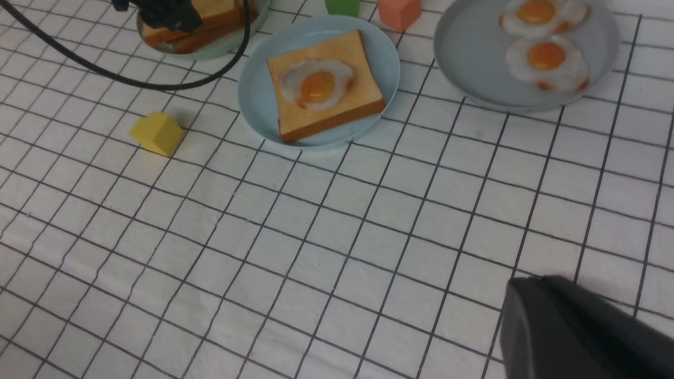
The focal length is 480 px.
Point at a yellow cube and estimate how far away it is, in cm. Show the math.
Position in the image: (158, 133)
Opposite edges: (146, 149), (169, 115)
Apparent size = √((169 − 146)² + (149 − 115)²) = 41 px
True size ≈ 4.8 cm
Depth = focal length × true size ÷ apparent size = 480 × 4.8 ÷ 41 = 56.2 cm
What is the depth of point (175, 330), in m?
0.467
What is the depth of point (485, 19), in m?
0.561
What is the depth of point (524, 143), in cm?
48.1
